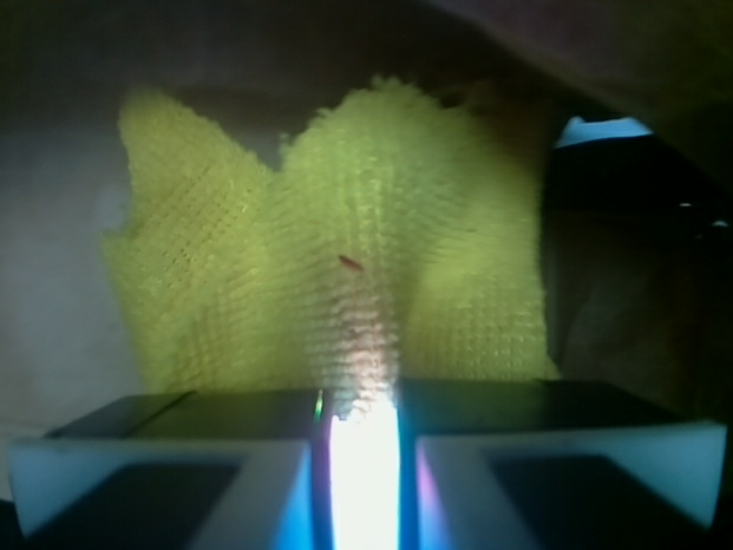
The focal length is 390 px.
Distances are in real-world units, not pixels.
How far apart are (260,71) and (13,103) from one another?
6.1cm

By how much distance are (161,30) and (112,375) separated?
8.2cm

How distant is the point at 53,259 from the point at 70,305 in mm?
12

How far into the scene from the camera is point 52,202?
87mm

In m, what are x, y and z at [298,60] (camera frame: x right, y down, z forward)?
(-0.015, -0.047, 0.083)

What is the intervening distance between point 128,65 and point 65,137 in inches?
0.91

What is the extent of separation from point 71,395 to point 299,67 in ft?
0.314

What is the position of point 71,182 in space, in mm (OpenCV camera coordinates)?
(-72, -23, 88)

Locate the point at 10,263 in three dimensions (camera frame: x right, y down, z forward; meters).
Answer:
(-0.087, -0.003, 0.086)

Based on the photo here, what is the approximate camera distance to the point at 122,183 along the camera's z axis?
0.090 meters

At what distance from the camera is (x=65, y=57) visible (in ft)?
0.267

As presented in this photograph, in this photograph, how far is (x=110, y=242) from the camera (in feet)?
0.290

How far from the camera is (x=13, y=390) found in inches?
3.37

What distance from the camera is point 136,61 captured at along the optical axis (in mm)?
83

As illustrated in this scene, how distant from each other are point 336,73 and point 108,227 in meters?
0.065

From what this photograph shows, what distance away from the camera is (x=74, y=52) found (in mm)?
81

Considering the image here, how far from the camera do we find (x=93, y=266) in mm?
90

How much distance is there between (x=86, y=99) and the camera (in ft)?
0.278
